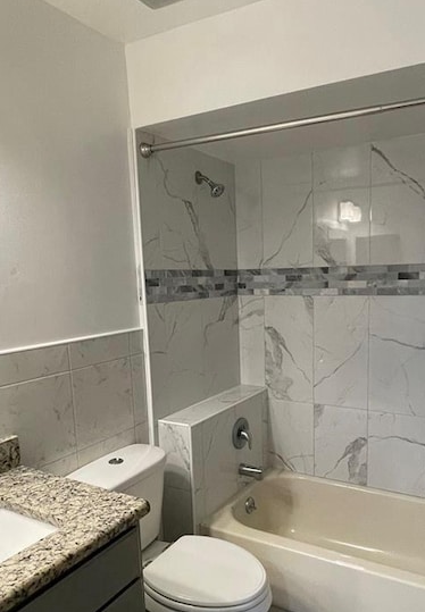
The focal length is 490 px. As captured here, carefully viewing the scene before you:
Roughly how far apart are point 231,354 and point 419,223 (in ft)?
3.84

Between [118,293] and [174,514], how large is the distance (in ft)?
3.31

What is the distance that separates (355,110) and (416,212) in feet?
2.86

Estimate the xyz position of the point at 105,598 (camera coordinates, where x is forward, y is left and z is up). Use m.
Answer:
(1.10, 0.25, -0.70)

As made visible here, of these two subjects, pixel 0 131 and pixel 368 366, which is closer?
pixel 0 131

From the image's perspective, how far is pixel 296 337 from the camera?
8.72ft

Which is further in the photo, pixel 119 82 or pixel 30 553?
pixel 119 82

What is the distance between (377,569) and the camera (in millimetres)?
1736

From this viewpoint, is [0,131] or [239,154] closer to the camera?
[0,131]

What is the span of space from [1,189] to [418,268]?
181cm

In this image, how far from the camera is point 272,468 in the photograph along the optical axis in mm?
2726

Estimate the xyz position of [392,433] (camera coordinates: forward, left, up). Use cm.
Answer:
(241, -91, -65)

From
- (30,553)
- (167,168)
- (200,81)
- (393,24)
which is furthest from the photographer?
(167,168)

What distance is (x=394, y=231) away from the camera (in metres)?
2.37

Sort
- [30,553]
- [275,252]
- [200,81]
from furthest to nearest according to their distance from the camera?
[275,252] > [200,81] > [30,553]

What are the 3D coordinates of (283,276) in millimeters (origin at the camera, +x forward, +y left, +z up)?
(2682, -388, 150)

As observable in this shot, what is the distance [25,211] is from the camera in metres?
1.63

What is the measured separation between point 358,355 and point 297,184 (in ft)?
3.10

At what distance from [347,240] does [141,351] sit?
1.19 meters

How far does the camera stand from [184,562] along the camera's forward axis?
5.36ft

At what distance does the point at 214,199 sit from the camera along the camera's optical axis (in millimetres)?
2600

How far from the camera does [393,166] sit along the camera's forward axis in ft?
7.72

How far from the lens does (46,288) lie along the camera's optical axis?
5.56 ft
